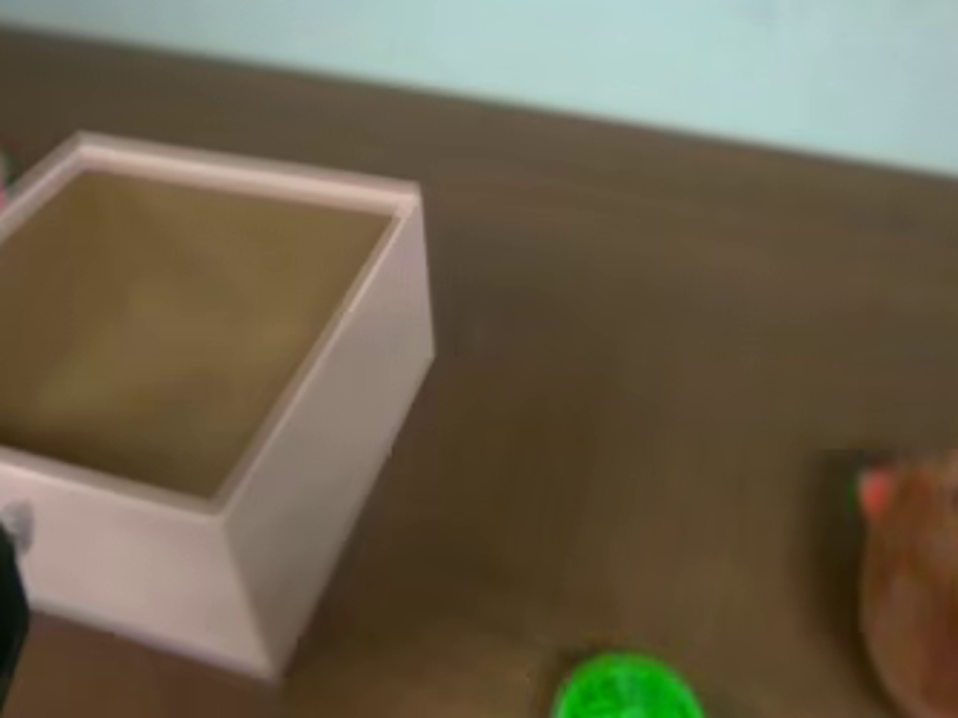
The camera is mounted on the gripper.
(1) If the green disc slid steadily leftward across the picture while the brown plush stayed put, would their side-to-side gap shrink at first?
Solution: no
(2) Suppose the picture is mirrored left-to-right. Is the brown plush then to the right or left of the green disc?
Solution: left
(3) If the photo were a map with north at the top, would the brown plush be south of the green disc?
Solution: no
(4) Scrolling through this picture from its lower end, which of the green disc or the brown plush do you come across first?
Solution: the green disc
